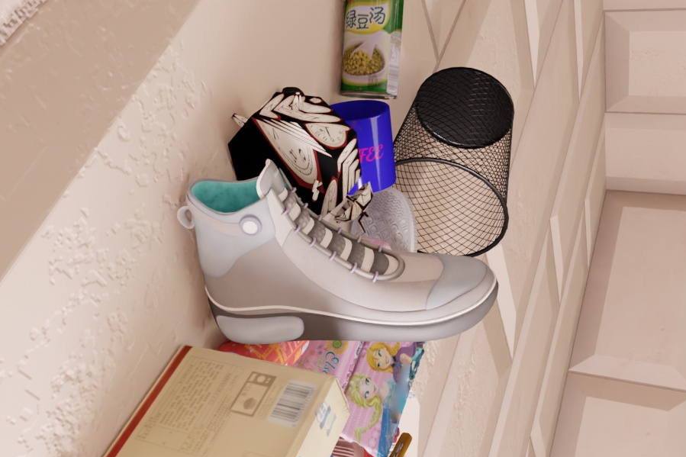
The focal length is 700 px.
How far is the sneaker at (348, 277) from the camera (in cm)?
58.5
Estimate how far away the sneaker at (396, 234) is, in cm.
89.7
